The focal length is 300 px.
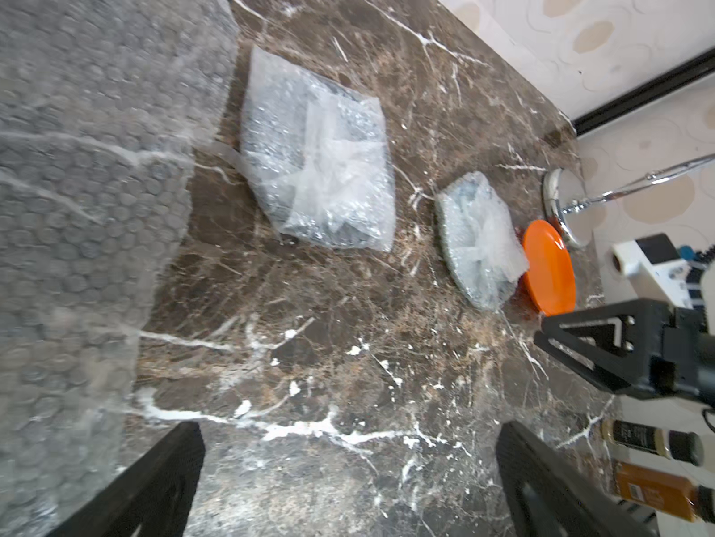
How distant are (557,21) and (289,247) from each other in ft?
2.09

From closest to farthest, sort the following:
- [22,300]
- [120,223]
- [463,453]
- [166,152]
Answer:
[22,300] → [120,223] → [166,152] → [463,453]

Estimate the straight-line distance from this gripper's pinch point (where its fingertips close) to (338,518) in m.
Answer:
0.19

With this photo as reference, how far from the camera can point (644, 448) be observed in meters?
0.47

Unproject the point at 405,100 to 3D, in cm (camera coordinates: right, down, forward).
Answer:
(5.8, -19.3, 37.2)

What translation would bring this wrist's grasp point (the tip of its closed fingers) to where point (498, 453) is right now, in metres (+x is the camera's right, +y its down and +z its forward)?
(0.048, 0.005, 0.003)

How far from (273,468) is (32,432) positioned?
13.7 centimetres

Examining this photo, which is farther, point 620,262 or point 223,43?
point 620,262

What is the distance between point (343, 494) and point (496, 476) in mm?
208

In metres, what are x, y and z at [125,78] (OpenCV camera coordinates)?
(-0.160, -0.122, 0.200)

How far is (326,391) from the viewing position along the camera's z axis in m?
0.25

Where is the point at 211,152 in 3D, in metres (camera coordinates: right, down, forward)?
(-0.112, -0.082, 0.225)

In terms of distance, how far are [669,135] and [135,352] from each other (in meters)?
0.95

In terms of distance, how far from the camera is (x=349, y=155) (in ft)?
0.87

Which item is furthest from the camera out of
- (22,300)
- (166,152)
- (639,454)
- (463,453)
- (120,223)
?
(639,454)

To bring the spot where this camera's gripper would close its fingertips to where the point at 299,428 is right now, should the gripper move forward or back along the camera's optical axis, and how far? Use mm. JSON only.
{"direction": "forward", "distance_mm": 133}

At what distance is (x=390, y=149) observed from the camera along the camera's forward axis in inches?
13.47

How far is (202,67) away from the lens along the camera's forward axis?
0.763ft

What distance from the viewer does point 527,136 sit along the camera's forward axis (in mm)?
556

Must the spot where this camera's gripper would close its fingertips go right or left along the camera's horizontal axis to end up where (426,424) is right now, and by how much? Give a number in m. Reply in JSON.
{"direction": "right", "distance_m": 0.071}

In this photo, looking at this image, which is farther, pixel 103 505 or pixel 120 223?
pixel 120 223

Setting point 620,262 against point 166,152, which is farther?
point 620,262

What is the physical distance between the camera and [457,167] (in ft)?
1.35

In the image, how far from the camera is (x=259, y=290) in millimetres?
229

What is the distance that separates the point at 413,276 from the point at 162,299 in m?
0.23

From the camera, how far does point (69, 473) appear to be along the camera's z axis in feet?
0.51

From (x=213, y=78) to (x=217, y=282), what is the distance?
15.4 cm
